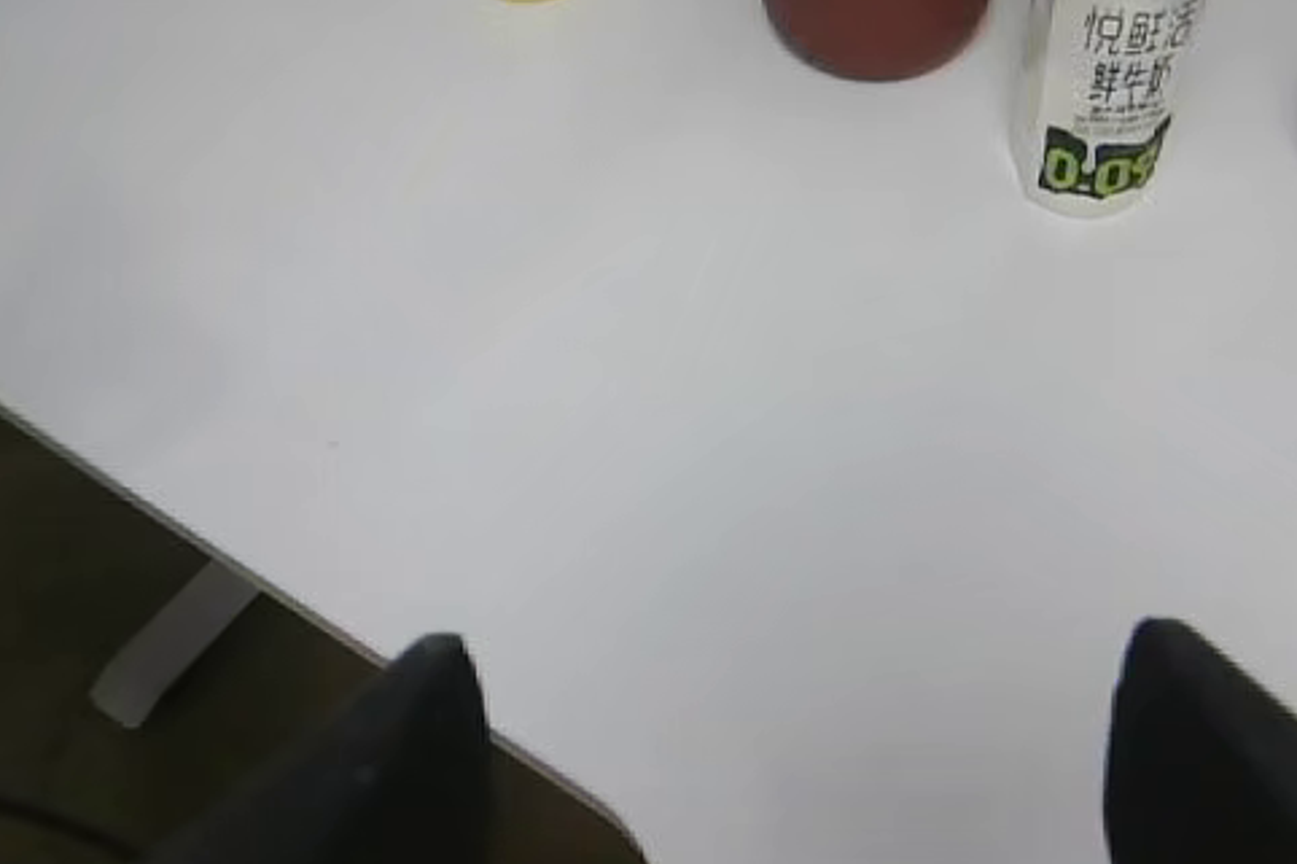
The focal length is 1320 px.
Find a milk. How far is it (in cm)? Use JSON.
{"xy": [1109, 57], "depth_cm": 40.1}
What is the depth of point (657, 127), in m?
0.486
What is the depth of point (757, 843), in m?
0.340
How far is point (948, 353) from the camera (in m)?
0.425
